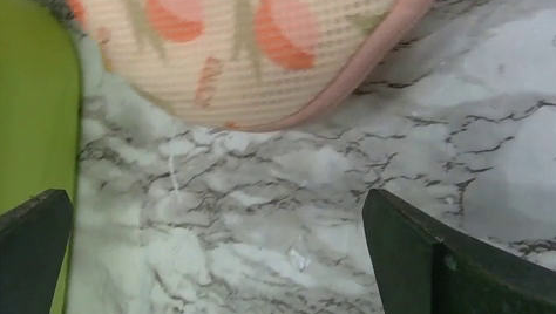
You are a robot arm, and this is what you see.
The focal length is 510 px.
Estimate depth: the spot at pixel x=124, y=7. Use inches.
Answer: 7.7 inches.
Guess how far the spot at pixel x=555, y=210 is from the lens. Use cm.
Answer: 18.0 centimeters.
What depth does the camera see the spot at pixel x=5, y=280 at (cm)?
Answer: 10.3 centimeters.
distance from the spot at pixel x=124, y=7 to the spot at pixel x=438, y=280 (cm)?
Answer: 15.6 centimeters.
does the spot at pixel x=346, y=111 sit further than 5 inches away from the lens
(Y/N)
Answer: Y.
